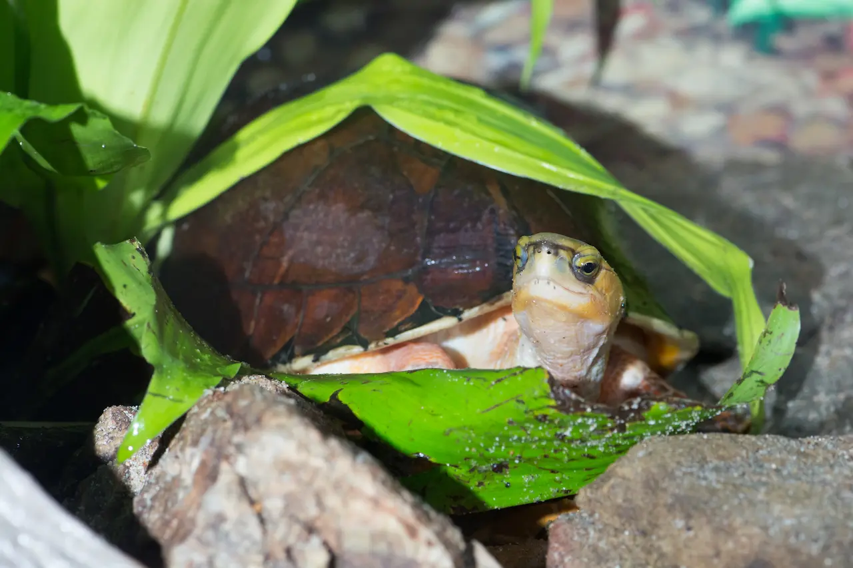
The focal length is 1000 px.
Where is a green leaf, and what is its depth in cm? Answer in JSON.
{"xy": [476, 143], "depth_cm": 31.6}
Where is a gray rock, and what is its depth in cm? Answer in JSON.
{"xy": [285, 494], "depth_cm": 22.7}
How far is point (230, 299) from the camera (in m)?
0.35
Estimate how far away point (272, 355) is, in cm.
33.9
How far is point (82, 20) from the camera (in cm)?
30.5
